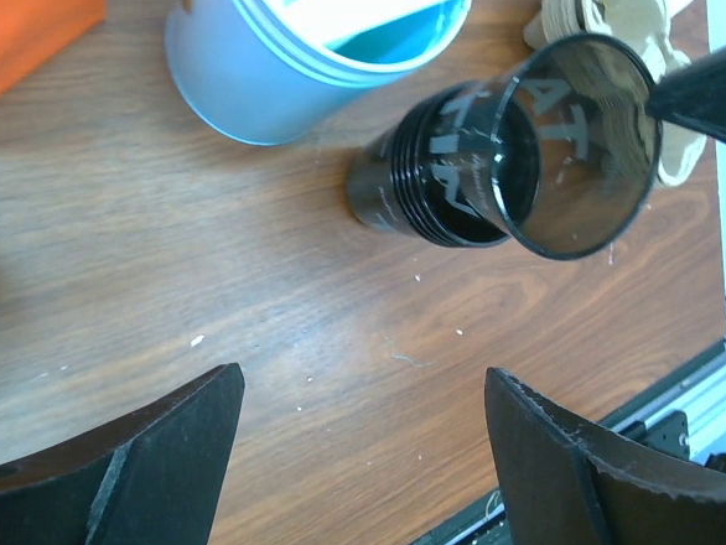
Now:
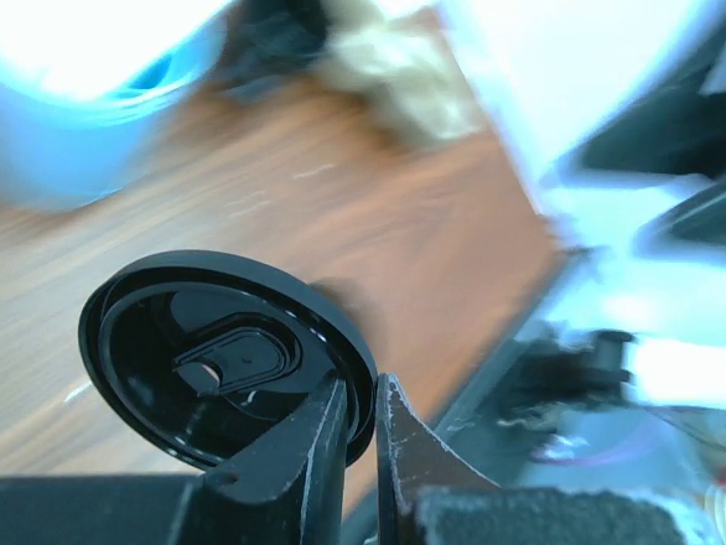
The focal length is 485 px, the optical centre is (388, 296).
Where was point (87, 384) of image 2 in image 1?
[209, 333]
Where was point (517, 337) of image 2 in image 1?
[647, 422]
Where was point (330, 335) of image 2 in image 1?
moved
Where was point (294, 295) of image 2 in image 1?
moved
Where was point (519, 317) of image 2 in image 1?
[656, 400]
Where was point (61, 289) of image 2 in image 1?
[217, 225]
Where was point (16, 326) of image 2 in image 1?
[164, 251]
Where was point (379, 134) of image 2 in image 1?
hidden
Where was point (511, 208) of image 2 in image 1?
[697, 275]
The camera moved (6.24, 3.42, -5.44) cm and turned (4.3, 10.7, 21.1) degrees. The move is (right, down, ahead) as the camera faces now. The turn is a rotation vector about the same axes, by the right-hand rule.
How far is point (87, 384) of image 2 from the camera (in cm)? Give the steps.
Match in image 1: (209, 333)
Lens distortion: small
Without the rotation = (209, 333) rotated by (-4.3, -10.7, -21.1) degrees = (132, 461)
Disparity in y = 461 - 384 = 77 px
Pixels from centre = 461 - 296 = 165 px
Depth = (focal length · move down - pixels from centre · move ahead) / disparity = (485 · 3.42 - 165 · (-5.44)) / 77 = (1658.7 - (-897.6)) / 77 = 2556.3 / 77 = 33.2 cm
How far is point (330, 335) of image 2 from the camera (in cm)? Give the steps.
Match in image 1: it moved, so can't triangulate
Depth by eye ≈ 12.4 cm
